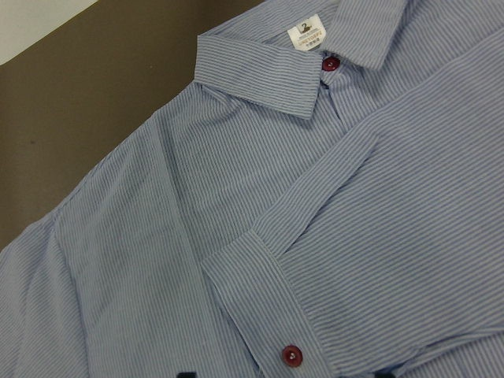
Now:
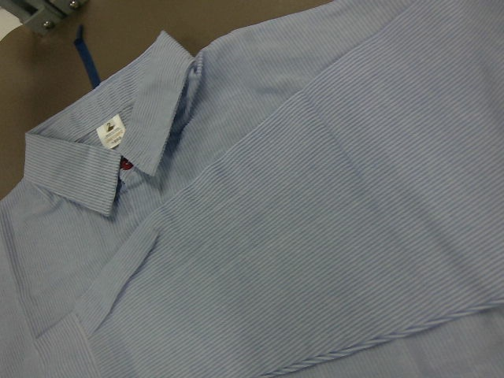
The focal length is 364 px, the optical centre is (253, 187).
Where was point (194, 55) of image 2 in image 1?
out of view
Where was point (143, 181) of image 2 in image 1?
[351, 84]
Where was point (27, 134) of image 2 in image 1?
[200, 36]
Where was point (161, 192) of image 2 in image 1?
[374, 97]
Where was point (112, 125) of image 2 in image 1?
[308, 26]
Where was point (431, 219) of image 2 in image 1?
out of view
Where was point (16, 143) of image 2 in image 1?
[182, 48]
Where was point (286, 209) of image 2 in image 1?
out of view
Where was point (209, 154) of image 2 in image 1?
[444, 54]
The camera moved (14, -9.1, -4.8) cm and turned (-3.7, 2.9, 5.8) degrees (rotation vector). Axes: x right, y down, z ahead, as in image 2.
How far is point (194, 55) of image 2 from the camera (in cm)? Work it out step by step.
Same point in image 1: out of view, so can't triangulate
Depth by eye ≈ 30.9 cm
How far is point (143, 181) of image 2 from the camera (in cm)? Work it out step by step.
Same point in image 1: (351, 84)
Lens distortion: small
Without the rotation = (351, 84) rotated by (3.7, -2.9, -5.8) degrees = (321, 51)
Shift in x = 321 - 143 = 178 px
Pixels from centre = 321 - 253 = 68 px
Depth = (focal length × move right - pixels from centre × move ahead) / shift = (364 × 14 - 68 × (-4.8)) / 178 = (5096 - (-326.4)) / 178 = 5422.4 / 178 = 30.5 cm
